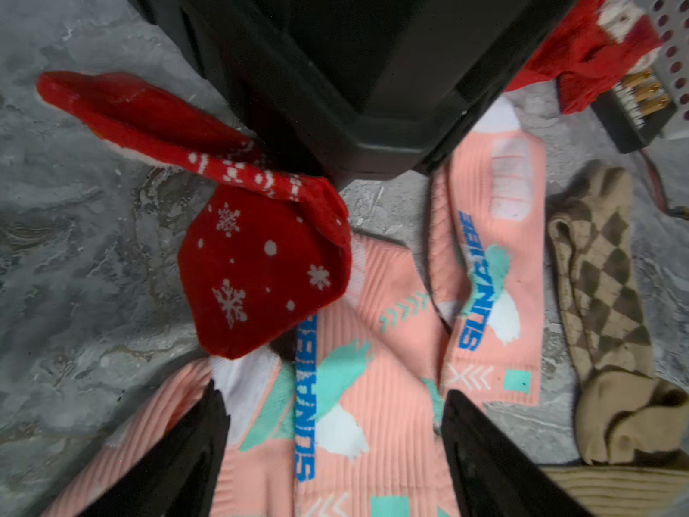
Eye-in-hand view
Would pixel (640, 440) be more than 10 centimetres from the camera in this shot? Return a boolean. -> True
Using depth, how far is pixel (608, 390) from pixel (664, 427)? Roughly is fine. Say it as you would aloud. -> Five centimetres.
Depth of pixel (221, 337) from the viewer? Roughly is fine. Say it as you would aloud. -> Fourteen centimetres.
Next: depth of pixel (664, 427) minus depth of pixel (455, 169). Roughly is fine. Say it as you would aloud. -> Four centimetres.
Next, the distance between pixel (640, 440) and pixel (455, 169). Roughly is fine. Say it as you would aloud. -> Twenty-five centimetres.
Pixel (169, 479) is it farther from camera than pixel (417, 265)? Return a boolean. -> False
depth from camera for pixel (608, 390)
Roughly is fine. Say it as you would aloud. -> Twenty-four centimetres.
